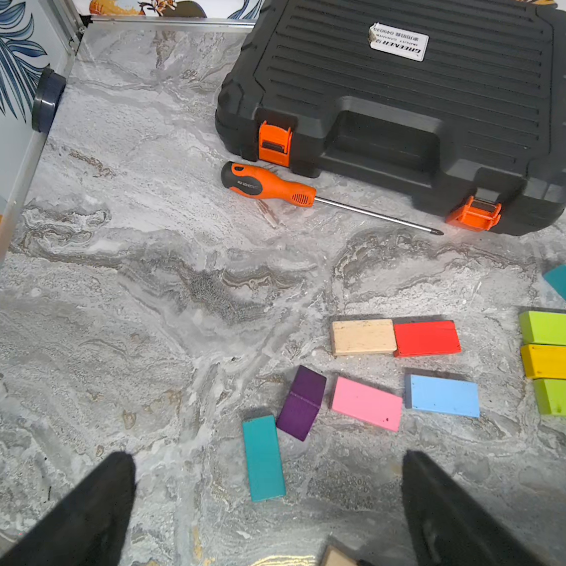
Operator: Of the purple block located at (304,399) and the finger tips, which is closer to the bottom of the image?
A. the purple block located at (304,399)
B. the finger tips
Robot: B
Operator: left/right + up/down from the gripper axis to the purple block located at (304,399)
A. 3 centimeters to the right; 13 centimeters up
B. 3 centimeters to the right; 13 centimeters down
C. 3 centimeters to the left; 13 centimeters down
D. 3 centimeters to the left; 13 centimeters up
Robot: B
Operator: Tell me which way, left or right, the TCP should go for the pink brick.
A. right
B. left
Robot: A
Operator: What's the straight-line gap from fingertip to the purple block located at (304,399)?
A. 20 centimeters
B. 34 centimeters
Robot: A
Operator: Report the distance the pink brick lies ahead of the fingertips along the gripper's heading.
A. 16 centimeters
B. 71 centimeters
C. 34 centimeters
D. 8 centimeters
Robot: A
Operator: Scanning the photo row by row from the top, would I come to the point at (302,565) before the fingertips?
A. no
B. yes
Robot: A
